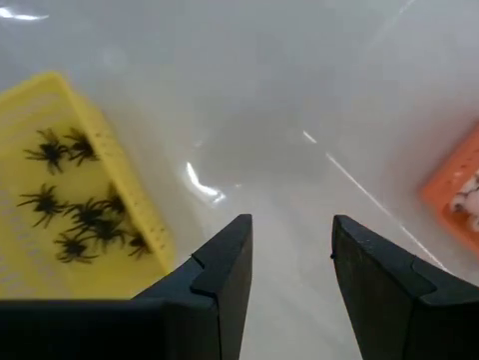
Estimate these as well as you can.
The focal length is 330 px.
Which vertical line of a 3x3 composition grid lies closer to the yellow basket located at (43, 180): right or left?

left

If a hand at the photo's centre retreats from the yellow basket located at (43, 180), does it go left or right?

right

